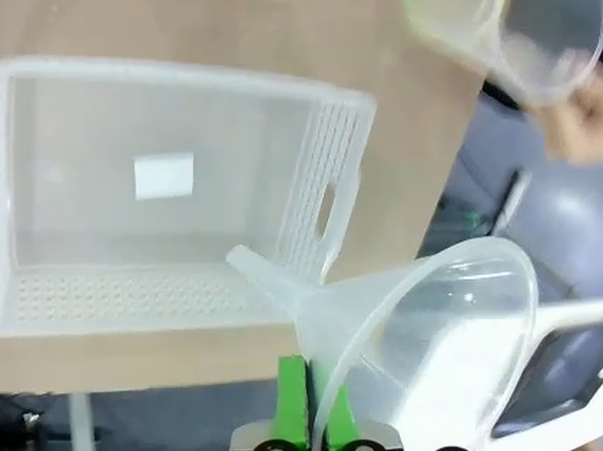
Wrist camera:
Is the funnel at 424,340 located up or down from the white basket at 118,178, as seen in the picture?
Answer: Down
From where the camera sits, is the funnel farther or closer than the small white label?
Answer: Closer
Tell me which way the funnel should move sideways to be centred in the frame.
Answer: Left
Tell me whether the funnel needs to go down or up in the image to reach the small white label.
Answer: Up
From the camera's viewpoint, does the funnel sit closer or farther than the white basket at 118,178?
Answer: Closer
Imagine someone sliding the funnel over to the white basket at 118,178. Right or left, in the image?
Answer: Left
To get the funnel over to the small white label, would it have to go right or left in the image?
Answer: Left
